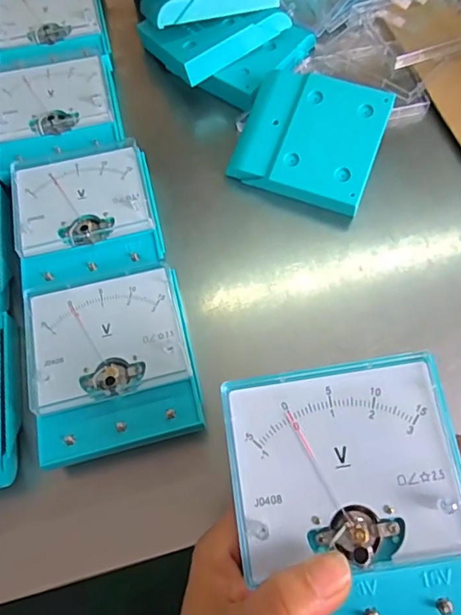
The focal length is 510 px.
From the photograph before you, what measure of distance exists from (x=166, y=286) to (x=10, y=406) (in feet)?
0.412

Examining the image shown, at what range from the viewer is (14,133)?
41.3 cm

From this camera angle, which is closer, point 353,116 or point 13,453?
point 13,453

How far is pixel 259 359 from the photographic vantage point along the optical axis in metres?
0.358

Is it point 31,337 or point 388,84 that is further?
point 388,84

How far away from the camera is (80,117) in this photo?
41.8cm

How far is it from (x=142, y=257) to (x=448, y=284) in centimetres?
22.7

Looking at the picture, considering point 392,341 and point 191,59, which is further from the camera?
point 191,59

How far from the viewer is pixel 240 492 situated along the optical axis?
0.229m

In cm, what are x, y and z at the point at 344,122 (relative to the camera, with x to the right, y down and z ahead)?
(9.2, -15.0, 39.6)

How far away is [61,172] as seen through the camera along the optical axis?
39.2cm

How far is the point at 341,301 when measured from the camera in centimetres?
37.2

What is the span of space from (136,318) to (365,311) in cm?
16.2

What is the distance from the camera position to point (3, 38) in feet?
1.500

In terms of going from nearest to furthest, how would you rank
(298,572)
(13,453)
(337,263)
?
(298,572) → (13,453) → (337,263)

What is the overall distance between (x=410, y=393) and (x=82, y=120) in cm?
33.9

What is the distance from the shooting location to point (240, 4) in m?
0.436

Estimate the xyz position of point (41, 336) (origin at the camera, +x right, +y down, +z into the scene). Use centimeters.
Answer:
(-12.2, 1.7, 33.5)

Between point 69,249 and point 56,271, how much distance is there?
2.0 cm

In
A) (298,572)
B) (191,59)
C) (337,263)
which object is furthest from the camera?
(191,59)

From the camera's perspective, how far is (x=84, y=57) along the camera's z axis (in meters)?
0.448

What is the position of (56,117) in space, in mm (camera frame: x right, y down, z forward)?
(-143, -157, 414)

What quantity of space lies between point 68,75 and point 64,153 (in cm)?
8.8
